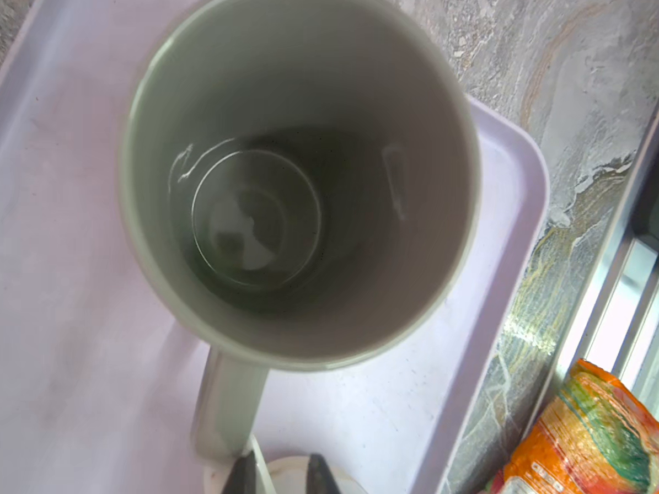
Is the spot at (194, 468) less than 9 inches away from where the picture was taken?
yes
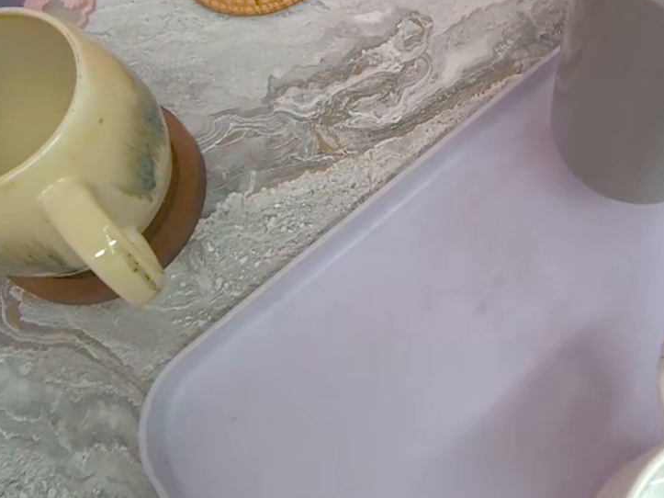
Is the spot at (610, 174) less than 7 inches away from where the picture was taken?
no
